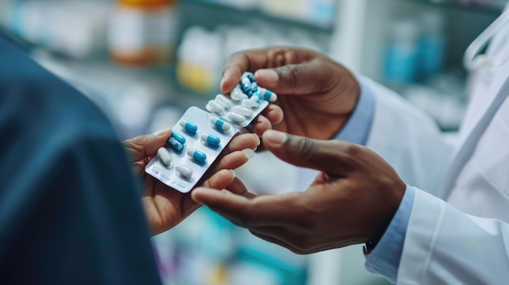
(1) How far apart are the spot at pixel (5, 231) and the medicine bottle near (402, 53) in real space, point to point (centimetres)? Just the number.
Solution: 123.8
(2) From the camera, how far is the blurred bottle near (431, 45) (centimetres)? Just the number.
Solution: 195.3
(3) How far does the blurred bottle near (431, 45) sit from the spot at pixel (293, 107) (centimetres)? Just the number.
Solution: 67.9
